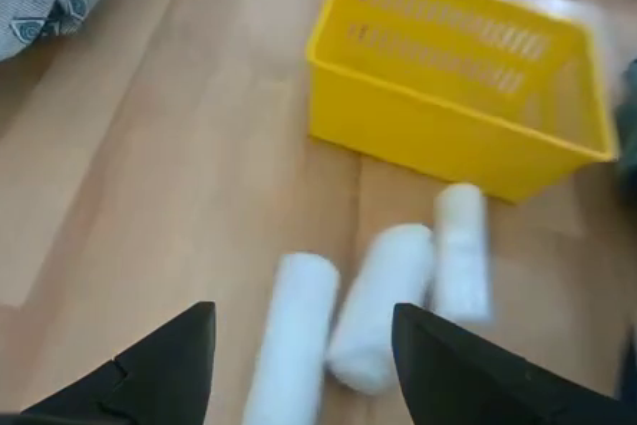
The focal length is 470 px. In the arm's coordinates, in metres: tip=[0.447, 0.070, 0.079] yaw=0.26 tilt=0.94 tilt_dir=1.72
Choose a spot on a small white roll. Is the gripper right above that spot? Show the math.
Small white roll: at (287, 389)
Spot straight below the gripper: (266, 398)
Gap right in the image: about 0.008 m
Gap up in the image: about 0.003 m
Image right, in the arm's axes = (cos(yaw), sin(yaw)) = (cos(0.26), sin(0.26)) = (0.966, 0.257)
Image up, in the arm's axes = (-sin(yaw), cos(yaw)) = (-0.257, 0.966)
Move = gap right * image right + gap up * image up = 0.008 * (0.966, 0.257) + 0.003 * (-0.257, 0.966) = (0.007, 0.005) m
Goal = tip + move = (0.447, 0.070) + (0.007, 0.005) = (0.454, 0.075) m
Distance to move = sqrt(0.007^2 + 0.005^2) = 0.009 m
Lined up (within 0.02 m)? 0.009 < 0.02, so yes
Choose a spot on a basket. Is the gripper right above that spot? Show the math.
Basket: at (459, 92)
Spot straight below the gripper: (266, 398)
Gap right in the image: about 0.127 m
Gap up in the image: about 0.200 m
Image right, in the arm's axes = (cos(yaw), sin(yaw)) = (cos(0.26), sin(0.26)) = (0.966, 0.257)
Image up, in the arm's axes = (-sin(yaw), cos(yaw)) = (-0.257, 0.966)
Move = gap right * image right + gap up * image up = 0.127 * (0.966, 0.257) + 0.200 * (-0.257, 0.966) = (0.071, 0.226) m
Goal = tip + move = (0.447, 0.070) + (0.071, 0.226) = (0.518, 0.296) m
Distance to move = sqrt(0.071^2 + 0.226^2) = 0.237 m
Lined up (within 0.02 m)? 0.237 >= 0.02, so no
